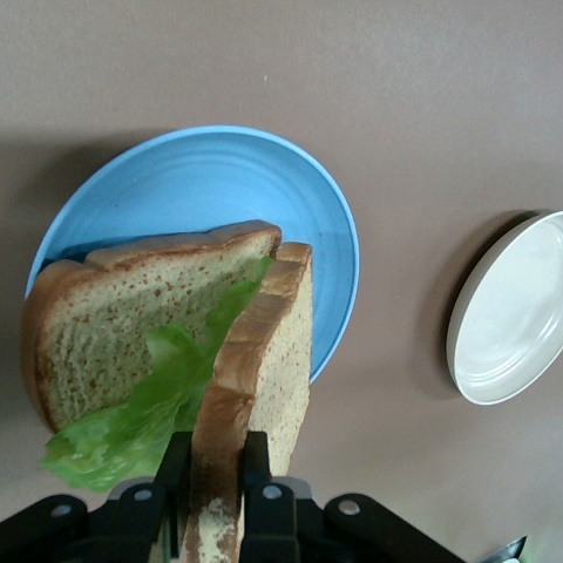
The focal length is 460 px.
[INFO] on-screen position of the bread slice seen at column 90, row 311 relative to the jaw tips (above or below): Above.
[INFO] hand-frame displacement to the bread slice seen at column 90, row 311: Left 6.2 cm, up 4.6 cm, forward 5.2 cm.
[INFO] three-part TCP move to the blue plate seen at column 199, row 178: Left 1.4 cm, up 11.2 cm, forward 8.6 cm.
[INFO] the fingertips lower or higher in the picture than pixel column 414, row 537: Higher.
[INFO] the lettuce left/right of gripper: Left.
